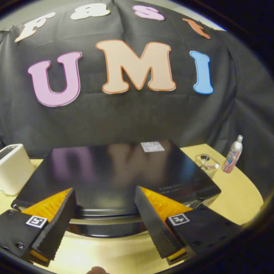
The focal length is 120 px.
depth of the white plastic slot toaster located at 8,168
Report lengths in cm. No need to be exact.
24 cm
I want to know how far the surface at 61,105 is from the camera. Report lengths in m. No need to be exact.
0.49 m
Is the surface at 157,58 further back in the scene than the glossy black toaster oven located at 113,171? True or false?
True
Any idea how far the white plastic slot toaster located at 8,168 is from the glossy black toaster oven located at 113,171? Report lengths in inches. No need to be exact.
15 in
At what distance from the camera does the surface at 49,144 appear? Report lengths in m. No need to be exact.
0.56 m
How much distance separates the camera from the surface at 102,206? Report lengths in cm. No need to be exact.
13 cm
